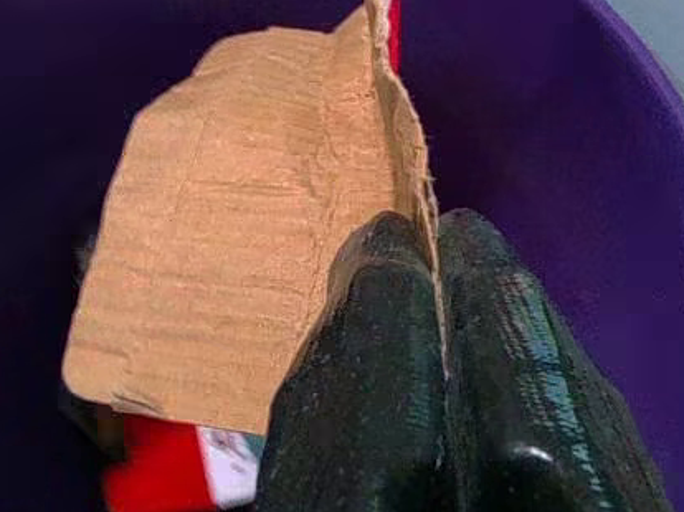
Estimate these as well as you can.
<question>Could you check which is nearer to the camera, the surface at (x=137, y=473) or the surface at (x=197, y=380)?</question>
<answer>I'd say the surface at (x=197, y=380).</answer>
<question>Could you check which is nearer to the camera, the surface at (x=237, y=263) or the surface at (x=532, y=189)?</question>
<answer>I'd say the surface at (x=237, y=263).</answer>
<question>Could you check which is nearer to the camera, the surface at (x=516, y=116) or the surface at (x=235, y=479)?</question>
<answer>I'd say the surface at (x=516, y=116).</answer>
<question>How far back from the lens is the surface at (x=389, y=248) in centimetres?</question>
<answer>That's 8 centimeters.</answer>
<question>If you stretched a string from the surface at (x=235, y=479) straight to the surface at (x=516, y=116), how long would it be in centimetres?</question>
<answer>About 25 centimeters.</answer>
